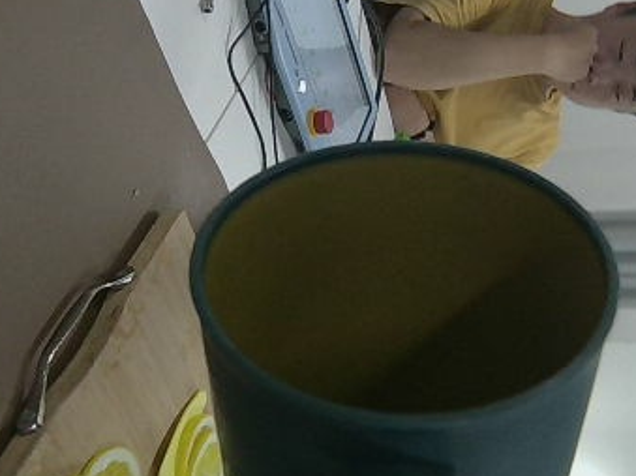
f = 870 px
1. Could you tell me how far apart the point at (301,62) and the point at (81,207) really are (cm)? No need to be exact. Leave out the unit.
54
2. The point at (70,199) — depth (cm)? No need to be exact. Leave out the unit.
48
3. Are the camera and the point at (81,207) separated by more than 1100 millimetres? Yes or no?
No.
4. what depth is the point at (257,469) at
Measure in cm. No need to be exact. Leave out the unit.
16
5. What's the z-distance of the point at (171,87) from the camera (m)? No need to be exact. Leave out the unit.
0.58
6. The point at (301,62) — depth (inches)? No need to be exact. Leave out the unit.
39
